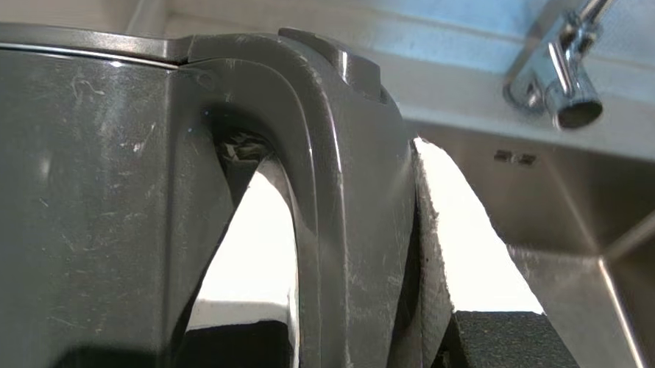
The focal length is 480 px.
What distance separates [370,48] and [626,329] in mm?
508

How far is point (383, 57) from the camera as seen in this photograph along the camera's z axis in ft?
1.734

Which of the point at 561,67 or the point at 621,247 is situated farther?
the point at 621,247

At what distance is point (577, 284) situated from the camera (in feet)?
2.233

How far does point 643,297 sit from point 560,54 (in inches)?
14.72

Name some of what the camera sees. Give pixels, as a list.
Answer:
- kettle [19,208]
- loop handle [343,229]

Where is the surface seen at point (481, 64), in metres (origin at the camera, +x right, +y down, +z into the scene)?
(0.172, -0.135, 0.543)

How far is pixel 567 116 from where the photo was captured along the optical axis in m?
0.478

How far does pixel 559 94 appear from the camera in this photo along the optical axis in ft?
1.537

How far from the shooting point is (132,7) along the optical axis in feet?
1.369

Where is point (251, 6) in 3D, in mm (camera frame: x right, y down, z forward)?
(-79, -184, 489)

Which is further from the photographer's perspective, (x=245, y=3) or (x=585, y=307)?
(x=585, y=307)

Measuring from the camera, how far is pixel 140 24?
17.04 inches

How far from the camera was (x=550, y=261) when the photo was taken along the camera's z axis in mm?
691

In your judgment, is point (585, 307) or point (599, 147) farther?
point (585, 307)

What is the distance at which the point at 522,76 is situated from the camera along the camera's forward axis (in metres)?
0.525

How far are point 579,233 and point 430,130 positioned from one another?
291mm

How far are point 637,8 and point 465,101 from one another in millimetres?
194
